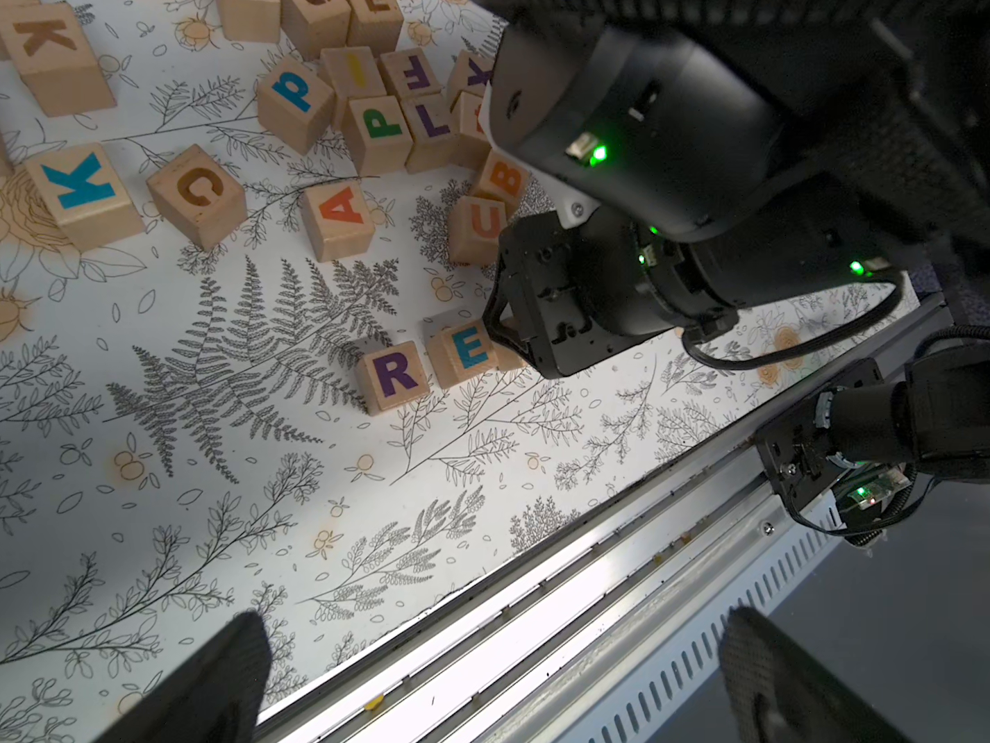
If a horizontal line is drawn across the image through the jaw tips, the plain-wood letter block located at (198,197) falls above it.
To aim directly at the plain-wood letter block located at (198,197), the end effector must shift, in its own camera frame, up.
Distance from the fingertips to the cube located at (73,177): 25 centimeters.
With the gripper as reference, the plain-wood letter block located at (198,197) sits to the left.
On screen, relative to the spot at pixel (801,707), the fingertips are higher.
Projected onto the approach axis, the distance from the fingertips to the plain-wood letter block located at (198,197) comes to 17 centimeters.
